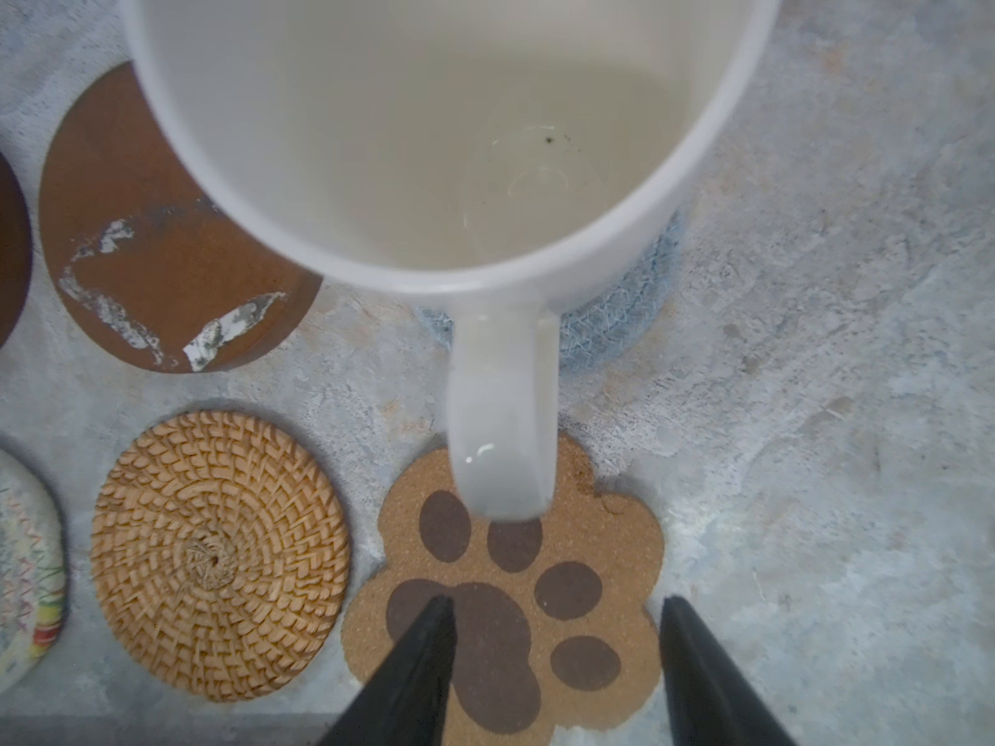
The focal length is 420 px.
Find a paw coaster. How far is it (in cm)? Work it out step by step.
Pixel: (548, 581)
Edges: (356, 595), (648, 595)
Apparent span = 648 - 356 = 292 px
True span ≈ 10.9 cm
Distance = focal length · true span / apparent span = 420 · 10.9 / 292 = 15.7 cm
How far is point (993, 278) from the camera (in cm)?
14.6
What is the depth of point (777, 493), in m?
0.154
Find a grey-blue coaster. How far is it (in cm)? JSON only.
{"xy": [608, 324], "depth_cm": 15.0}
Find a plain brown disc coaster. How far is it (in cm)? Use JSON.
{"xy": [174, 290], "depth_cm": 15.6}
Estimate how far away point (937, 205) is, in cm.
14.7
